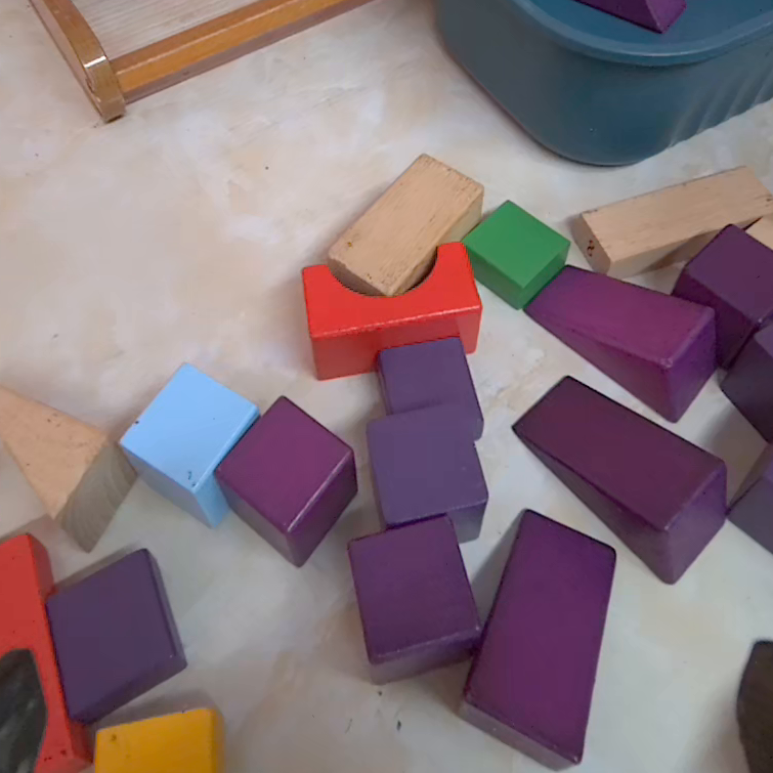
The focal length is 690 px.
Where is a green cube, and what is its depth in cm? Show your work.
Pixel: (513, 246)
Endpoints: (483, 220), (546, 283)
Size in the image = sqrt((546 - 483)^2 + (283 - 220)^2) = 89 px
Real size ≈ 3.3 cm
Distance = focal length * real size / size in the image = 690 * 3.3 / 89 = 25.6 cm
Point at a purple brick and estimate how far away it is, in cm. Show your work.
Pixel: (650, 481)
Endpoints: (590, 507), (667, 430)
Size in the image = sqrt((667 - 590)^2 + (507 - 430)^2) = 109 px
Real size ≈ 3.2 cm
Distance = focal length * real size / size in the image = 690 * 3.2 / 109 = 20.3 cm
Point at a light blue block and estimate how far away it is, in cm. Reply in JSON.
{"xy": [200, 413], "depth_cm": 20.5}
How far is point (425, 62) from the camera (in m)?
0.345
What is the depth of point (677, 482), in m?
0.197
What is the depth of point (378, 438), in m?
0.200
